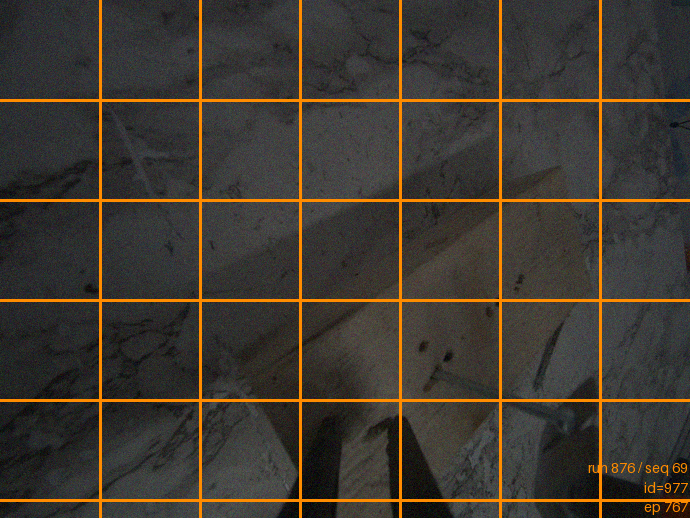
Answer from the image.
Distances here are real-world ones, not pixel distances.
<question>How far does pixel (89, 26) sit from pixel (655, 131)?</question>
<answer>0.521 metres.</answer>
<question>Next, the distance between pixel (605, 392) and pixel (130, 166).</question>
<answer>0.400 metres.</answer>
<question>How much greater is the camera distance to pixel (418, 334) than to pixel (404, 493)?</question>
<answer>0.050 metres.</answer>
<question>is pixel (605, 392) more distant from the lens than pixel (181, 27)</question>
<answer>Yes.</answer>
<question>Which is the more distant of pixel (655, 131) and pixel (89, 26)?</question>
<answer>Pixel (655, 131).</answer>
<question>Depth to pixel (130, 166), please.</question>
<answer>0.108 metres.</answer>
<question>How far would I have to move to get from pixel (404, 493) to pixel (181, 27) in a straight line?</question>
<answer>0.161 metres.</answer>
